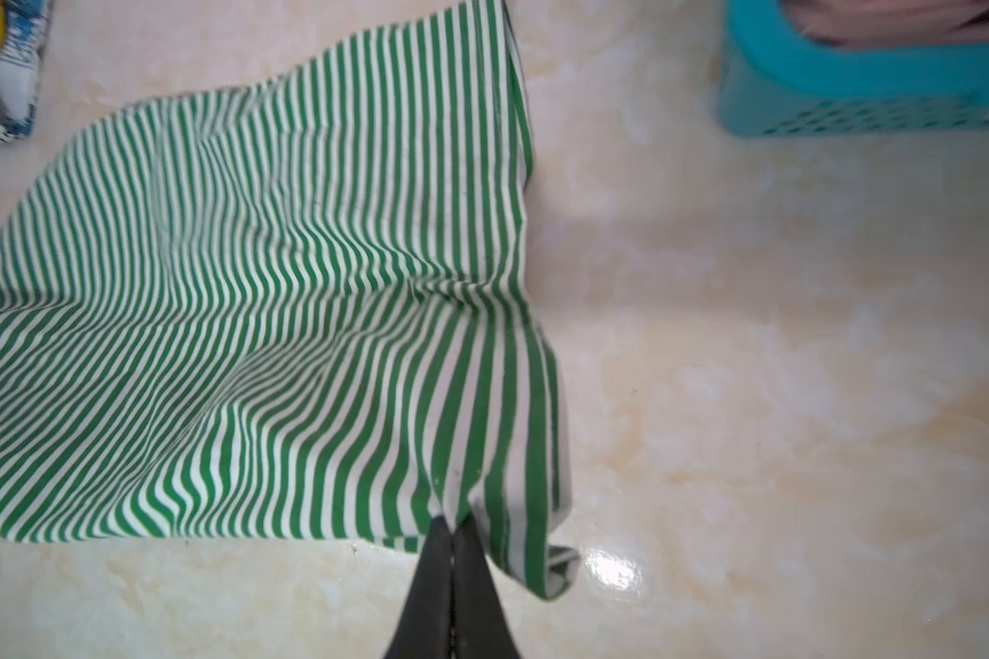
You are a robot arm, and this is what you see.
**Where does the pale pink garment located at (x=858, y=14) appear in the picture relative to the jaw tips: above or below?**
The pale pink garment located at (x=858, y=14) appears above the jaw tips in the picture.

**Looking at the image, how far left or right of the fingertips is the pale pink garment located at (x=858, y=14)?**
Roughly 127 mm right.

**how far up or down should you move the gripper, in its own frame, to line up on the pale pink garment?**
113 mm up relative to the gripper axis.

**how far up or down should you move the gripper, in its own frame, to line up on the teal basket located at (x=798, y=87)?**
You need 94 mm up.

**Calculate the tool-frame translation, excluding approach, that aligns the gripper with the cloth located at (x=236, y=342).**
Move 152 mm left and 52 mm down.

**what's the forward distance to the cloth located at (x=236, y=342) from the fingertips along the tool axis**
Close to 179 mm.

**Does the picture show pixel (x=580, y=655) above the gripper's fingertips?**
No.

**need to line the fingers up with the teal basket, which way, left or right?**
It's right for the teal basket.

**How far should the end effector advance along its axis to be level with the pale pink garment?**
80 mm from the fingertips.

